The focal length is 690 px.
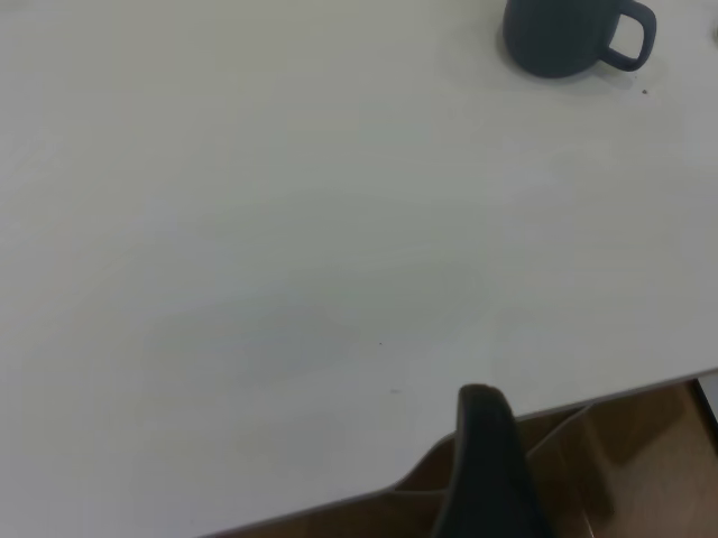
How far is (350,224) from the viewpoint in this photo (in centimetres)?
53.0

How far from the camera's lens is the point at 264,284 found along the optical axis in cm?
50.8

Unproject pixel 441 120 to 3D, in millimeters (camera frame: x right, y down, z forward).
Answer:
(62, -131, 575)

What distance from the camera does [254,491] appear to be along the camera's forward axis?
0.443 meters

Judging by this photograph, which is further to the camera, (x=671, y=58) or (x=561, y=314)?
(x=671, y=58)

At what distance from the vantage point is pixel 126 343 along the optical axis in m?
0.487

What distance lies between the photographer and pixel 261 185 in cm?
54.7

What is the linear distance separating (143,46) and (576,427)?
3.460 ft

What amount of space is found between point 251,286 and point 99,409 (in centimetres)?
13.2

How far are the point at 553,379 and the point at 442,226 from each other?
141 millimetres

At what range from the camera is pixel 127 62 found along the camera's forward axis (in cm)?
60.3

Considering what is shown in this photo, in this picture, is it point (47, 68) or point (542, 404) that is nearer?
point (542, 404)

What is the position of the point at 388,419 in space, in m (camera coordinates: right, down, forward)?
(0.015, 0.096, 0.463)

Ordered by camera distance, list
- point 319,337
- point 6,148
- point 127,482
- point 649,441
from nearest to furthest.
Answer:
1. point 127,482
2. point 319,337
3. point 6,148
4. point 649,441

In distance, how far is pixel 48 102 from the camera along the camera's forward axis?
0.583 metres

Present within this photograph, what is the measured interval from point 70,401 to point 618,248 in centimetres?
40.8

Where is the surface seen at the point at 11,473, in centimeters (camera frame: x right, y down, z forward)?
(-22.9, 12.7, 44.8)

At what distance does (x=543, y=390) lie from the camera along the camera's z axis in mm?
472

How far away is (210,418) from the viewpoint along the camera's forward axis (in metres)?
0.464

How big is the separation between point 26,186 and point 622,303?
0.463m

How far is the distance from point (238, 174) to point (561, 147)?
0.263m

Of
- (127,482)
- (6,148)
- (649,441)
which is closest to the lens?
(127,482)

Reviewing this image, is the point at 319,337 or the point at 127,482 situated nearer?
the point at 127,482
